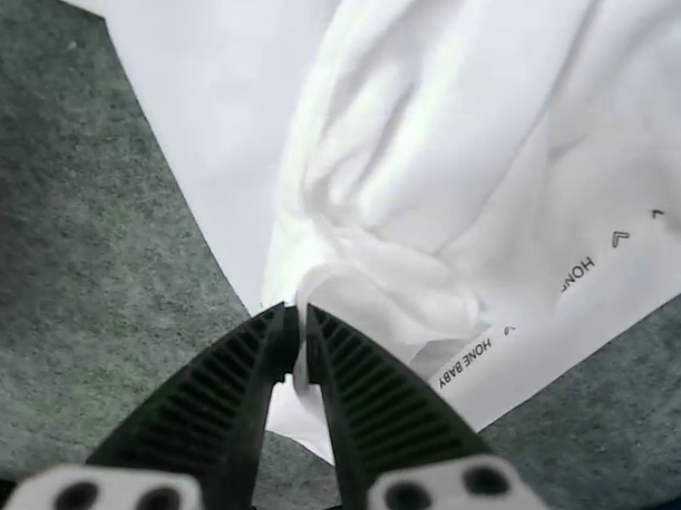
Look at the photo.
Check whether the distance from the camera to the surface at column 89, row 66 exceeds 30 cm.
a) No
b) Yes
a)

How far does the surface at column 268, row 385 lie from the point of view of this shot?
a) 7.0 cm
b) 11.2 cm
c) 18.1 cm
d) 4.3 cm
b)

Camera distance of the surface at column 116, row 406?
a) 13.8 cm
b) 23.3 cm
b)

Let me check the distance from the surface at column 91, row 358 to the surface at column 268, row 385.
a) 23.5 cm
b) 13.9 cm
b)

